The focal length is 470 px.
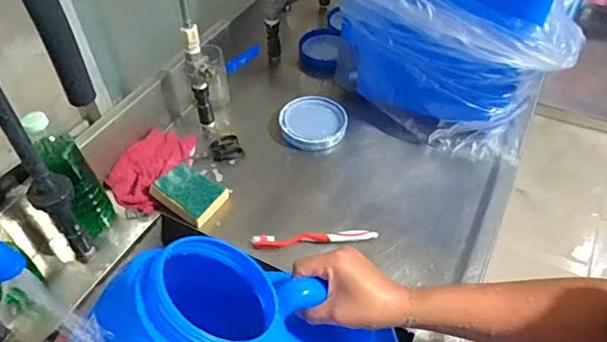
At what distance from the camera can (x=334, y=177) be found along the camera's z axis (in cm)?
80.8

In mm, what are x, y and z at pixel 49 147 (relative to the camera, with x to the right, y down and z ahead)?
(-334, -31, 620)

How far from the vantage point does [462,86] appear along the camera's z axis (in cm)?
77.4

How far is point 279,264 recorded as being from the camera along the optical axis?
700mm

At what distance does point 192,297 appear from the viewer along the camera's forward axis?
500 millimetres

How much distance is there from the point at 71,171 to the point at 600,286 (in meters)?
0.64

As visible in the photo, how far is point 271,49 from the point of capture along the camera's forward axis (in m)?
1.00

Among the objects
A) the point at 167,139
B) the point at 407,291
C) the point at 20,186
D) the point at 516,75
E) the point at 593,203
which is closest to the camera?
the point at 407,291

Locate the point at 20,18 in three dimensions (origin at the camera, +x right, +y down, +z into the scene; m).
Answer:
(-0.421, -0.226, 0.703)

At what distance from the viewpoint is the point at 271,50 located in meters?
1.00

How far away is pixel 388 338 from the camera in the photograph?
0.51 meters

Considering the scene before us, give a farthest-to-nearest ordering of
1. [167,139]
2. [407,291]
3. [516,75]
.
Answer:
[167,139] → [516,75] → [407,291]

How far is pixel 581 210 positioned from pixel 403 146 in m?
1.42

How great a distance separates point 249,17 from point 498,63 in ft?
1.58

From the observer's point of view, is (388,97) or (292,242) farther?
(388,97)

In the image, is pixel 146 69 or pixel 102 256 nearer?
pixel 102 256

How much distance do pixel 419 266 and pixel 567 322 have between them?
0.27m

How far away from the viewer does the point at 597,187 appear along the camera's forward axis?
196.7cm

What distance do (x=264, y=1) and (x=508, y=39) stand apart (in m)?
0.46

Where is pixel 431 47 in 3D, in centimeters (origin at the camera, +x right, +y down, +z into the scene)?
(20.5, -19.7, 75.5)

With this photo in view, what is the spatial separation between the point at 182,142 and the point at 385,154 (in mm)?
366

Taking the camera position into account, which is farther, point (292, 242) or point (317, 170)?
point (317, 170)

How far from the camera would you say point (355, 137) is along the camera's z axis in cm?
86.7
